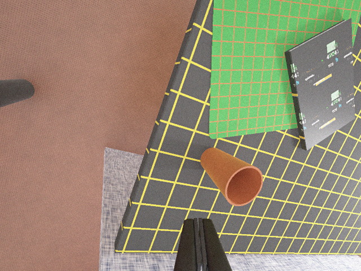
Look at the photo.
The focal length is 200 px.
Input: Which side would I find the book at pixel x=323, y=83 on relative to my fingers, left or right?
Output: right
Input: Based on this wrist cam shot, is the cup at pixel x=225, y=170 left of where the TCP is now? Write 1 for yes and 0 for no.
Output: 0
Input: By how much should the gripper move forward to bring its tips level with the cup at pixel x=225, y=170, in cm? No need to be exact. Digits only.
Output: 15
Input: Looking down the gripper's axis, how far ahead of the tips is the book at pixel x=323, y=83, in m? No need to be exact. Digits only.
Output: 0.33
